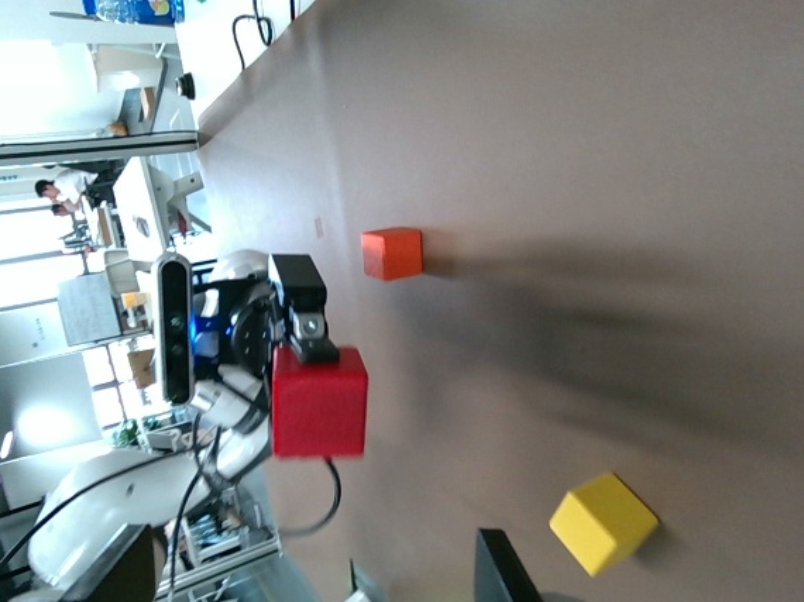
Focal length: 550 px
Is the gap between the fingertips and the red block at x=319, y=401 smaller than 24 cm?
Yes.
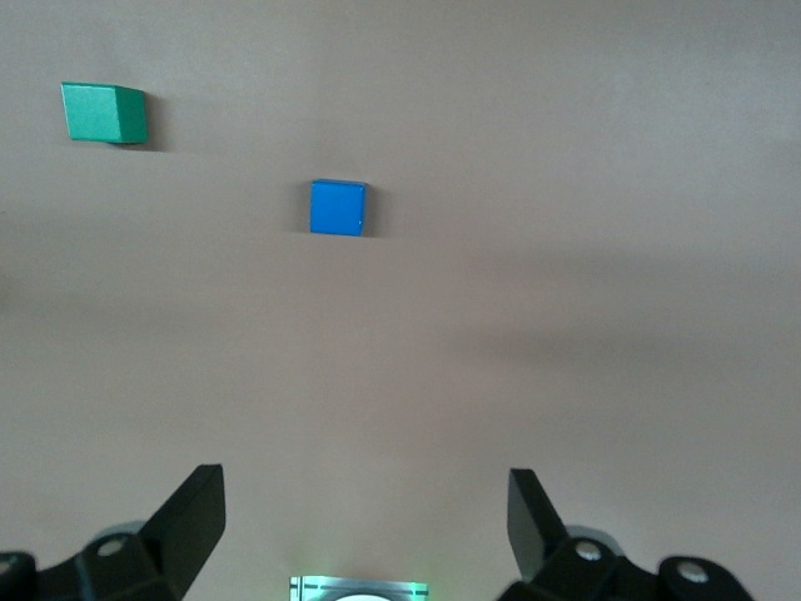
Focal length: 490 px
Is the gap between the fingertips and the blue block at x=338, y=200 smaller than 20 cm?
No.
